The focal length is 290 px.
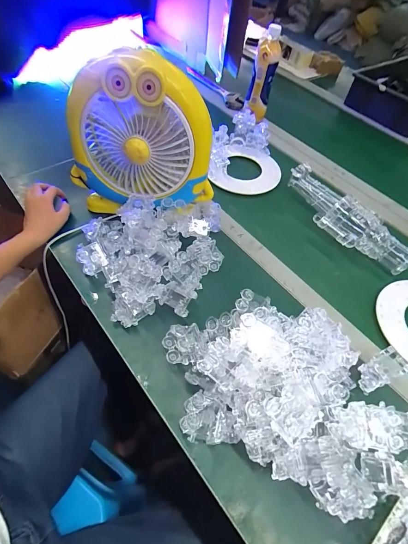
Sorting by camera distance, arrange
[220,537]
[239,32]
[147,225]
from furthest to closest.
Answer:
1. [239,32]
2. [220,537]
3. [147,225]

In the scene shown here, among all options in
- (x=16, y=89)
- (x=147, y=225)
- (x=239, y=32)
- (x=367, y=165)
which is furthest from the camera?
(x=367, y=165)

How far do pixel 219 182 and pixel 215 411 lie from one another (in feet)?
1.642

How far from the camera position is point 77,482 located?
53.9 centimetres

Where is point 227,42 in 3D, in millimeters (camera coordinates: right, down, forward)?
(60, -617, 794)

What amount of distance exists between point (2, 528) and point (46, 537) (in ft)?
0.211

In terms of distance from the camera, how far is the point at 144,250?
507 mm

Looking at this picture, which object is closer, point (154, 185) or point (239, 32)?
point (154, 185)

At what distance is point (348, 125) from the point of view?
40.27 inches

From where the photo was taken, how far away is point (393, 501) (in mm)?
362

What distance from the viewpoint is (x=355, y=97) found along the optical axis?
936mm

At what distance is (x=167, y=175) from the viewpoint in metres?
0.523

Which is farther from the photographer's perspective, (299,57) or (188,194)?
(299,57)

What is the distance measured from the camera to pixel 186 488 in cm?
76.1

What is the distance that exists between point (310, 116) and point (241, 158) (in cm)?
44.9

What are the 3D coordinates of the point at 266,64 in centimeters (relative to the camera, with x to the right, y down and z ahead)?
(15.1, -50.1, 71.7)

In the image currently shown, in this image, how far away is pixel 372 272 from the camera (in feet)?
1.910

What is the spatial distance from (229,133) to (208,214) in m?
0.294

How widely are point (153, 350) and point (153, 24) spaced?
129.9 centimetres

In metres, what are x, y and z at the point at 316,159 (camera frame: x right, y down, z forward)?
(0.292, -0.293, 0.775)

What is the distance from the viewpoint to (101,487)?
0.579 meters

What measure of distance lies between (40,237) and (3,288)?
26.9cm

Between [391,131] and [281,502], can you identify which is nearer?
[281,502]
